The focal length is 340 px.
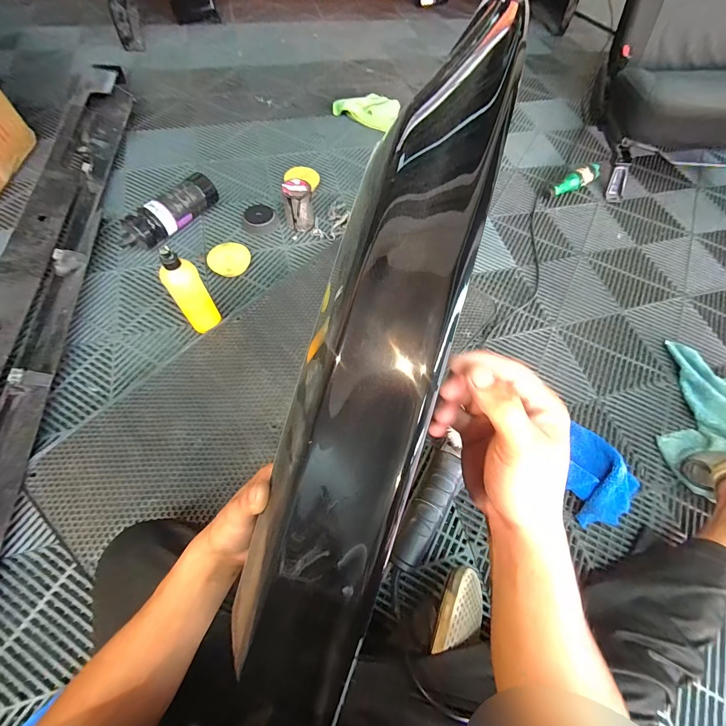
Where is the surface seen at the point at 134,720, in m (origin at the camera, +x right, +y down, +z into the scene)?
(-0.197, 0.310, 0.300)

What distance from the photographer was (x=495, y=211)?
1.014 meters

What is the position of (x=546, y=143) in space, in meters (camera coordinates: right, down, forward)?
(0.638, -0.755, 1.180)

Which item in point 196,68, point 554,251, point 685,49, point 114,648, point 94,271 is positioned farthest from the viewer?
point 196,68

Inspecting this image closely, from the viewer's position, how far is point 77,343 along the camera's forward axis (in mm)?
761

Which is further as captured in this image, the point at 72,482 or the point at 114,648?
the point at 72,482

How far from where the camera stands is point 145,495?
0.610 m

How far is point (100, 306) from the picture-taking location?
2.621ft

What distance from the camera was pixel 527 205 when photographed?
1020 millimetres

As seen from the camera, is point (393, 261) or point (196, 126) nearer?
point (393, 261)

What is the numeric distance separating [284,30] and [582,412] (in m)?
1.849

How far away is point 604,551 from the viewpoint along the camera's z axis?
23.32 inches

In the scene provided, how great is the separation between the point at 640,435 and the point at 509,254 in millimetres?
534

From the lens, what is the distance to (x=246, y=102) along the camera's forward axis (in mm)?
1264

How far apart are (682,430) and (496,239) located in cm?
62.8

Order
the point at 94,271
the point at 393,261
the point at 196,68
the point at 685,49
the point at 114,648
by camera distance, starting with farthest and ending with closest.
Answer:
the point at 196,68 > the point at 685,49 > the point at 94,271 > the point at 114,648 > the point at 393,261

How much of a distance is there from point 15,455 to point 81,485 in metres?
0.152

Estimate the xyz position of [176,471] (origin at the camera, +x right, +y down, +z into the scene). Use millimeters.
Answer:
(-331, 197, 631)

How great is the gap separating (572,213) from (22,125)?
1637 millimetres

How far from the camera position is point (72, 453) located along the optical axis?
0.636 metres

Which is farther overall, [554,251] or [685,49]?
[685,49]

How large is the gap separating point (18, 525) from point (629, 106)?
1.732 metres

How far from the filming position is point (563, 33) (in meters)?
1.586
